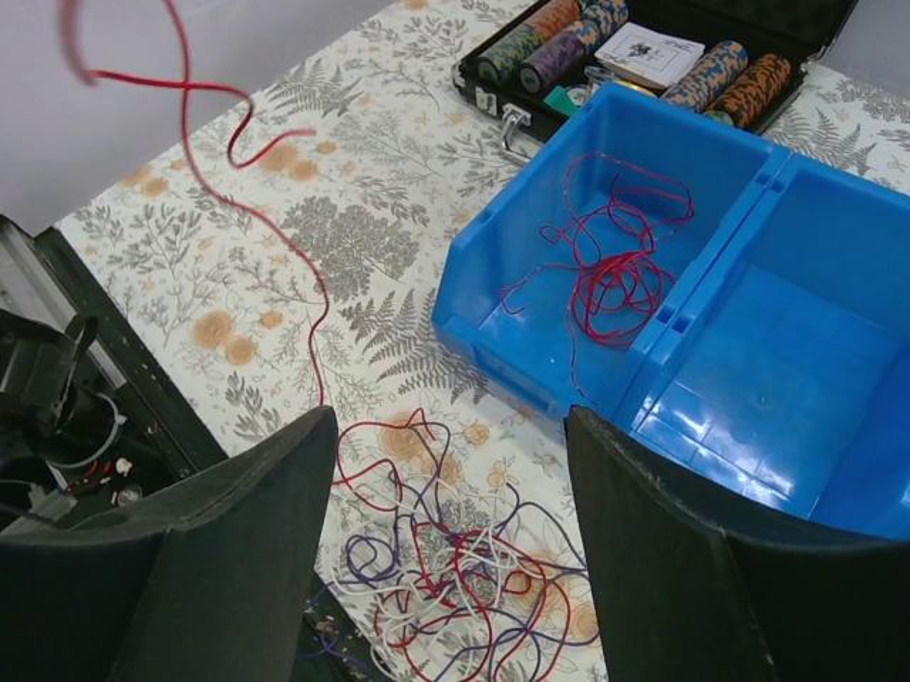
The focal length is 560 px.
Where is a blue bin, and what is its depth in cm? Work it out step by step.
Location: (725, 164)
Opposite edges: (496, 380), (681, 110)
Size in the image = sqrt((681 - 496)^2 + (380 - 110)^2) = 327 px
Actual size: about 24.8 cm
Distance from the camera = focal length * actual size / size in the image = 560 * 24.8 / 327 = 42.5 cm
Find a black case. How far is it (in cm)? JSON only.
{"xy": [794, 29], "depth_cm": 54.2}
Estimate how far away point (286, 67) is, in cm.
74.6
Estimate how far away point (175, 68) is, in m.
0.648
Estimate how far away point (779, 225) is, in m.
0.430
